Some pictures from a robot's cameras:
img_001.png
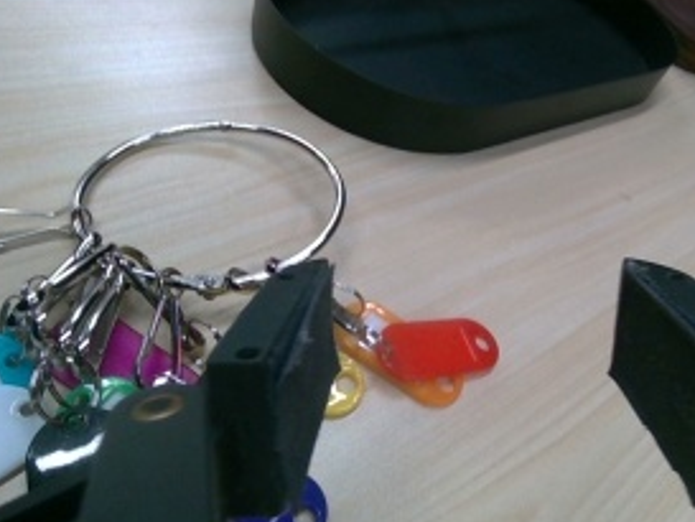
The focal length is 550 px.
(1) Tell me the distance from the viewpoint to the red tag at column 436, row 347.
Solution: 18.1 cm
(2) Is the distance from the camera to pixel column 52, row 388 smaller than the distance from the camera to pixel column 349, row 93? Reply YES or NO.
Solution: YES
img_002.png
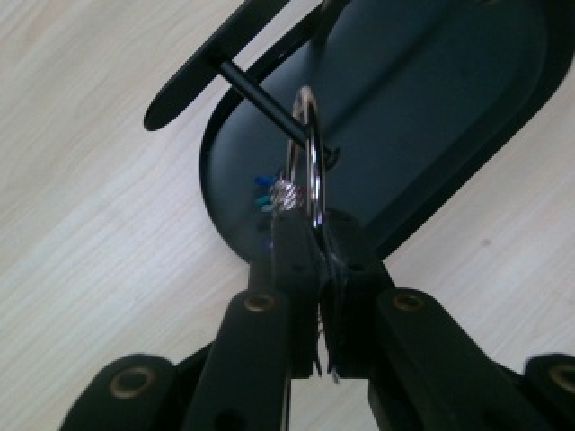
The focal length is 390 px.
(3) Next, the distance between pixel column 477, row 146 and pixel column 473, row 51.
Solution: 7.0 cm
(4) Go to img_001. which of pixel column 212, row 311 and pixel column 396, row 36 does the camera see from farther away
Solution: Pixel column 396, row 36
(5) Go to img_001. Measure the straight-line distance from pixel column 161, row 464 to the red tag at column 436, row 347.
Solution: 12.9 cm
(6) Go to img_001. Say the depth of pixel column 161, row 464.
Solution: 6.2 cm
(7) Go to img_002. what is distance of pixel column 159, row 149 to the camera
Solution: 27.4 cm
